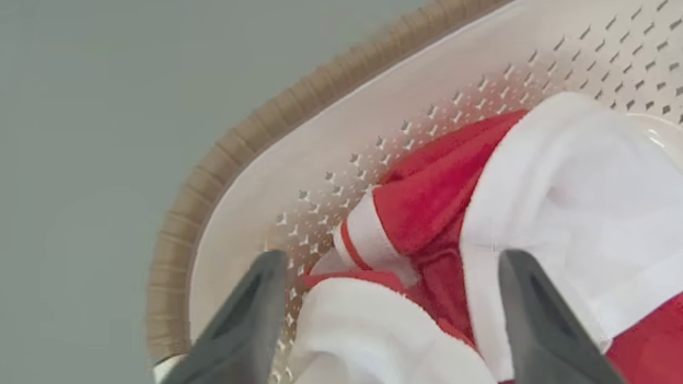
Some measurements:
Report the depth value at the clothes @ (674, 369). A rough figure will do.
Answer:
approximately 0.18 meters
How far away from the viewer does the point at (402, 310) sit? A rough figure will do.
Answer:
approximately 0.17 meters
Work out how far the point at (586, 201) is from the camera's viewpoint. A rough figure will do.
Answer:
approximately 0.20 meters
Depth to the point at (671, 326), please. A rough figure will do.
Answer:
approximately 0.20 meters
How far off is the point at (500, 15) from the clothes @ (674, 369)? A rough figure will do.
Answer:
approximately 0.15 meters
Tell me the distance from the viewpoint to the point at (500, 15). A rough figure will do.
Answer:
approximately 0.19 meters
